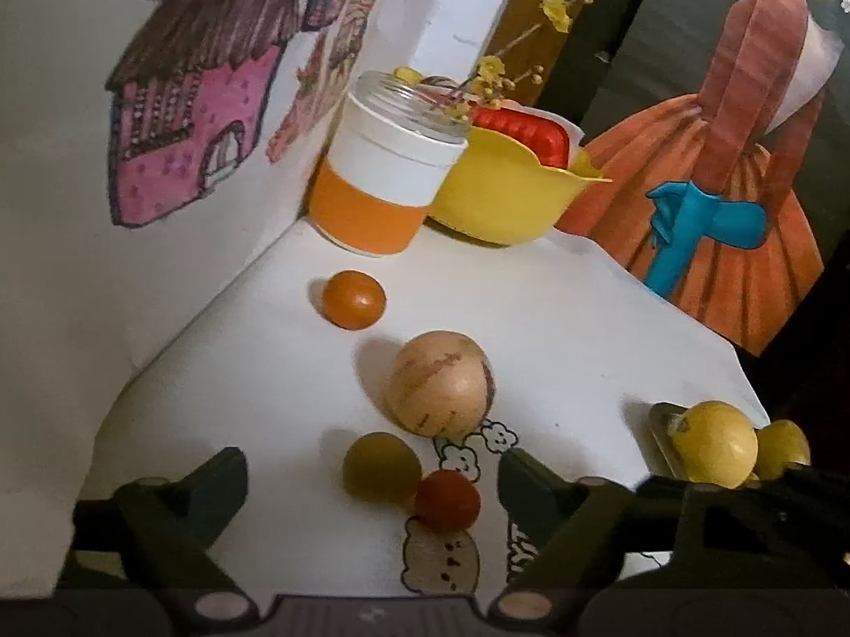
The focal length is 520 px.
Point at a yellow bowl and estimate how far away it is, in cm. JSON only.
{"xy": [498, 195], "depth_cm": 37.6}
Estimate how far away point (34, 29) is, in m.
0.065
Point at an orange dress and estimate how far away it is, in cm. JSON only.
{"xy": [703, 136], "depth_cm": 66.6}
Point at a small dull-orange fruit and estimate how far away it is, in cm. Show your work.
Location: (354, 299)
Edges: (322, 293), (385, 308)
Size in the image = √((385 − 322)² + (308 − 293)²) = 65 px
Physical size ≈ 3.3 cm
Distance = focal length × physical size ÷ size in the image = 520 × 3.3 ÷ 65 = 26.4 cm
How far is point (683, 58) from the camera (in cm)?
61.0
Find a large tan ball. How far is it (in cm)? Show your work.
Location: (439, 387)
Edges: (386, 384), (494, 384)
Size in the image = 494 − 386 = 108 px
Physical size ≈ 4.6 cm
Distance = focal length × physical size ÷ size in the image = 520 × 4.6 ÷ 108 = 22.1 cm
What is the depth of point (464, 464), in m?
0.224
